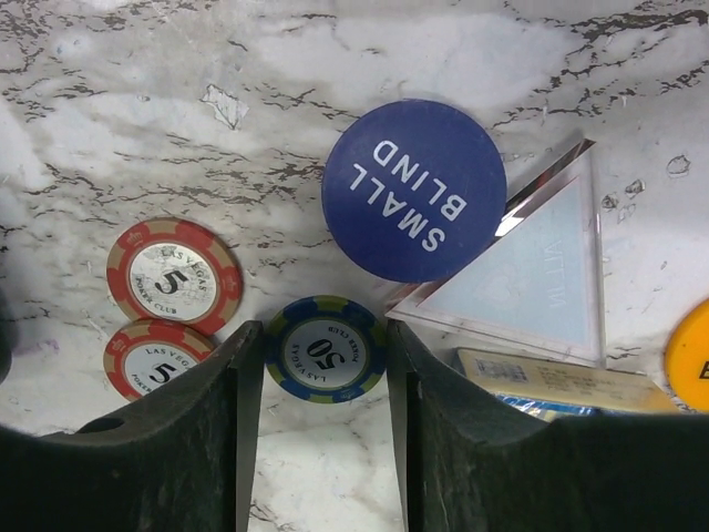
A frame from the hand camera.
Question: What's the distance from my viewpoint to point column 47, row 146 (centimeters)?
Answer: 12.8 centimeters

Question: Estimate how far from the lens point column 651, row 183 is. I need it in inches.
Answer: 5.2 inches

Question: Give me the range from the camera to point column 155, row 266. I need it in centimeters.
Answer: 14.0 centimeters

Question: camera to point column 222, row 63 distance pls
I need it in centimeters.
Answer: 11.9 centimeters

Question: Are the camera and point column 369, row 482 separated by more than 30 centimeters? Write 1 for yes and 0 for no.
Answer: 0

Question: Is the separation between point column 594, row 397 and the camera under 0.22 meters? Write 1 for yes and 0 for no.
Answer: 1

